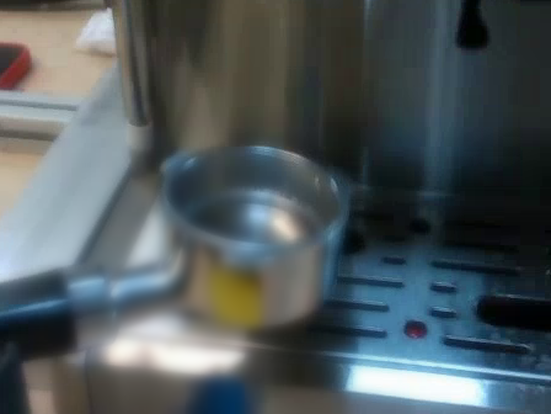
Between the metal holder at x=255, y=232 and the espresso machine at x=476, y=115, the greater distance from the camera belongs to the espresso machine.
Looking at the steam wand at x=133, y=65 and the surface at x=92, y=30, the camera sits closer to the steam wand at x=133, y=65.
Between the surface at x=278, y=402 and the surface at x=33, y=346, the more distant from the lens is the surface at x=278, y=402.
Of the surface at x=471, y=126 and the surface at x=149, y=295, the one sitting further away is the surface at x=471, y=126.
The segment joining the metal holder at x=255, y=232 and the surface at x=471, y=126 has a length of 16 centimetres.
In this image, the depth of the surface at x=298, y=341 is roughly 33 centimetres.
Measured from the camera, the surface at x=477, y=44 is 35 centimetres away.
